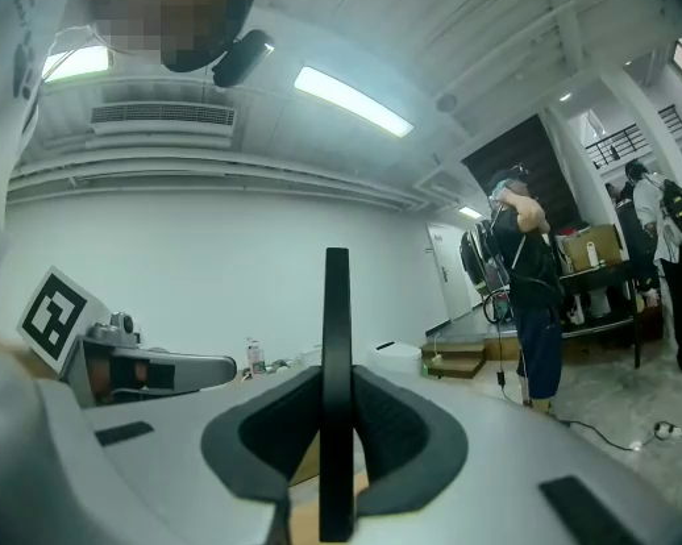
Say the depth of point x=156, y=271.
132.0 centimeters
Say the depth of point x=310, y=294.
203.2 centimeters
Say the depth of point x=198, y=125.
113.8 centimeters
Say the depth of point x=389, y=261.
282.4 centimeters
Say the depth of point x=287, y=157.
205.2 centimeters
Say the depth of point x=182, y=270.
144.7 centimeters
